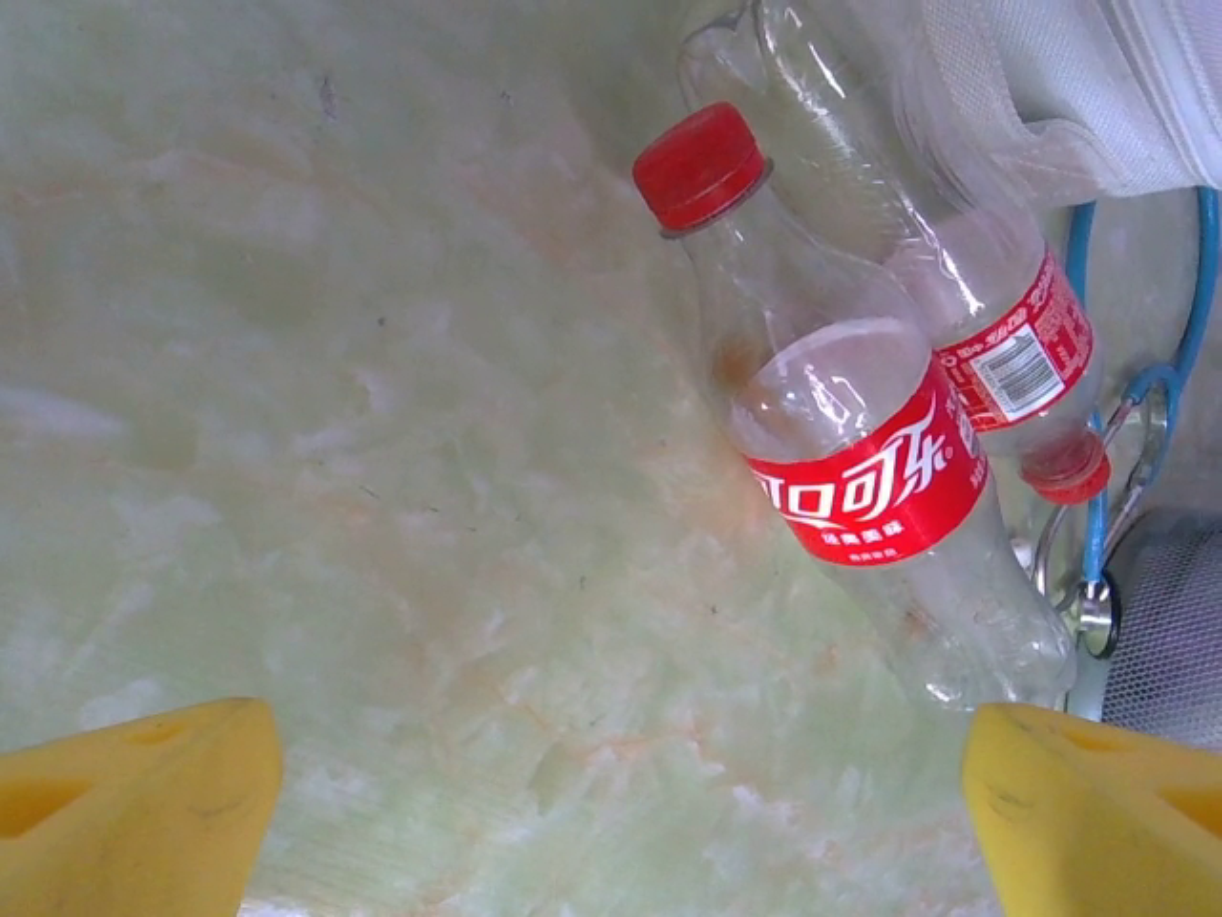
If detections are sorted by top-left-origin y in ascending order, which comes first, the bottle located at 821,377 or the red cap located at 701,167?
Options: the bottle | the red cap
the red cap
To approach the bottle located at 821,377, should a gripper at the image's centre head left or right in the picture?
Options: left | right
right
In top-left-origin pixel coordinates, is the y of the bottle located at 821,377 minus the y of the red cap located at 701,167 negative or positive?
Options: positive | negative
positive
